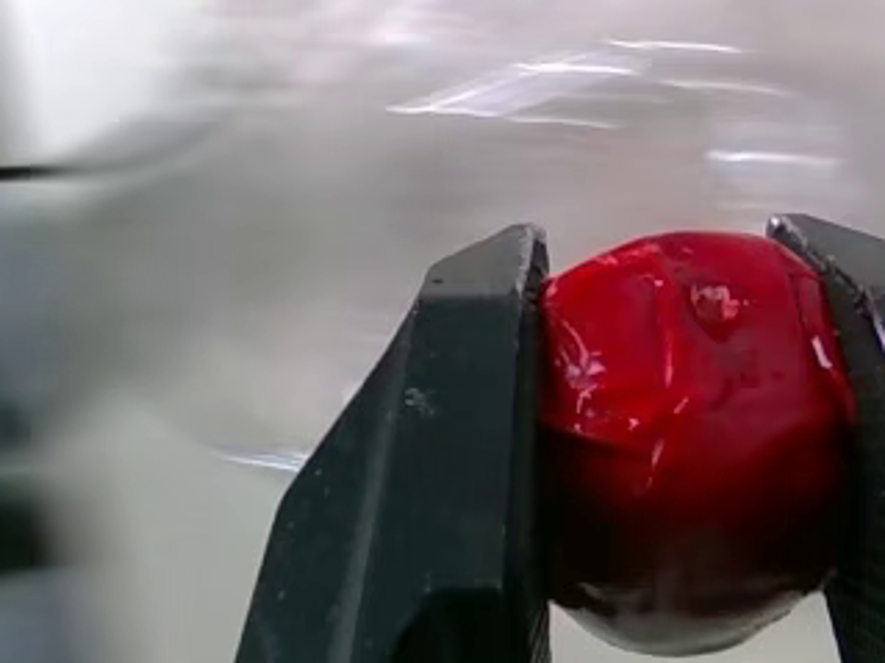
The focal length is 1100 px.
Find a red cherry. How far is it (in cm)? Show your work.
Pixel: (694, 400)
Edges: (697, 234), (697, 650)
Apparent span = 650 - 234 = 416 px
True span ≈ 2.9 cm
Distance from the camera = focal length × true span / apparent span = 1100 × 2.9 / 416 = 7.7 cm
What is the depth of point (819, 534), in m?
0.073
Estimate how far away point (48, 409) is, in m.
0.339
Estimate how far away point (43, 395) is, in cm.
34.2
